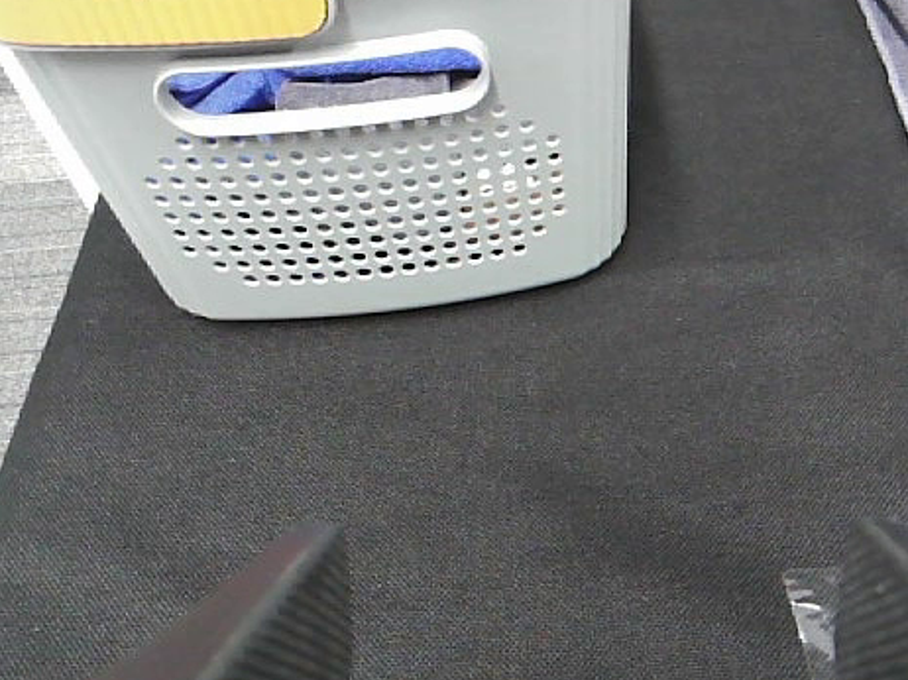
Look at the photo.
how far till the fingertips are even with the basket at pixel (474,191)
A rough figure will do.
12 in.
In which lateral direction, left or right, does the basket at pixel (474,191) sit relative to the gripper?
Left.
